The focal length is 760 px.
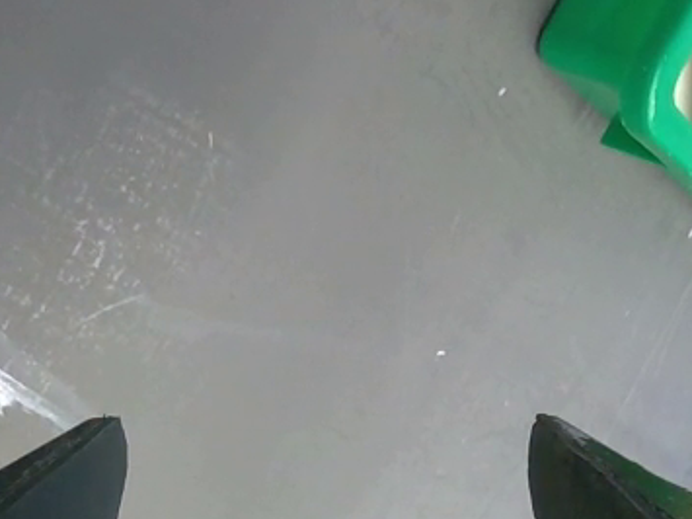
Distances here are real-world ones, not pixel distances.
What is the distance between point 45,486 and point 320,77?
160 mm

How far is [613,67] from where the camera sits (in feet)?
0.797

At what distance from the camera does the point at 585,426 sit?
0.413 m

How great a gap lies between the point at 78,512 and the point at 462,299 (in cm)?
21.6

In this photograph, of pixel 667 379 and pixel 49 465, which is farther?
pixel 667 379

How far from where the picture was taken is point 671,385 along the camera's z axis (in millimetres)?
450

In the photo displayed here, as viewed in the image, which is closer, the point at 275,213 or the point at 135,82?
the point at 135,82

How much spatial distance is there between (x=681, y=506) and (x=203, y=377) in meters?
0.182

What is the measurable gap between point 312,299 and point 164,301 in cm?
5.5

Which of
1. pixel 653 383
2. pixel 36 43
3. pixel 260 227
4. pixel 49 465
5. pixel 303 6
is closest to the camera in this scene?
pixel 49 465

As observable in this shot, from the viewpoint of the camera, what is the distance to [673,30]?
221mm

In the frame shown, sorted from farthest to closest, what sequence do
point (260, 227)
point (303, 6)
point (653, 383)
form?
point (653, 383) > point (260, 227) > point (303, 6)

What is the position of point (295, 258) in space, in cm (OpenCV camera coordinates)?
(-1.7, 0.0, 25.5)

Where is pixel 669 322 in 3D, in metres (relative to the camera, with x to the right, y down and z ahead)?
(0.174, 0.035, 0.415)

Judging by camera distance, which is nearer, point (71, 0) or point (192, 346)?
point (71, 0)

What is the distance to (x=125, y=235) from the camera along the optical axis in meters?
0.217

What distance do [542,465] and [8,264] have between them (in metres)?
0.147

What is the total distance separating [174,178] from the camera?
0.220 meters

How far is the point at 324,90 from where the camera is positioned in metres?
0.236

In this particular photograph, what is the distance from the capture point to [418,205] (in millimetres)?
277

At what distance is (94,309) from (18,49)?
0.075 metres

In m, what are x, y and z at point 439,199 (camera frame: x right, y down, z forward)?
(0.034, -0.021, 0.282)

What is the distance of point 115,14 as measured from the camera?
0.194 m
